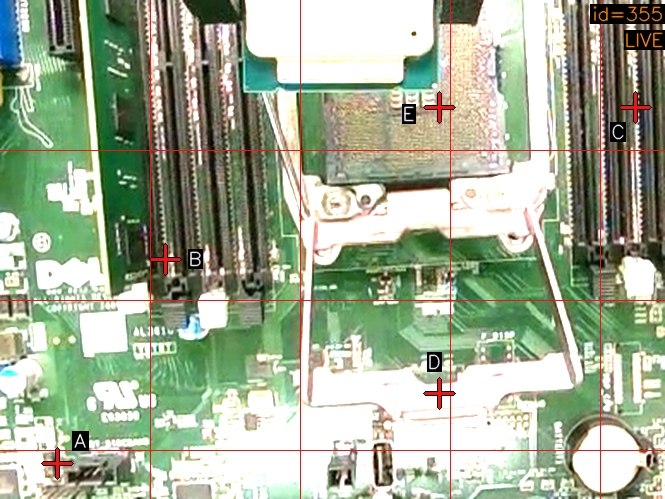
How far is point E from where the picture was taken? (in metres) 0.189
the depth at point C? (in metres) 0.187
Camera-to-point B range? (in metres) 0.195
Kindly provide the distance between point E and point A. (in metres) 0.153
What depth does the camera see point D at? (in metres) 0.191
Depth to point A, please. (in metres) 0.205
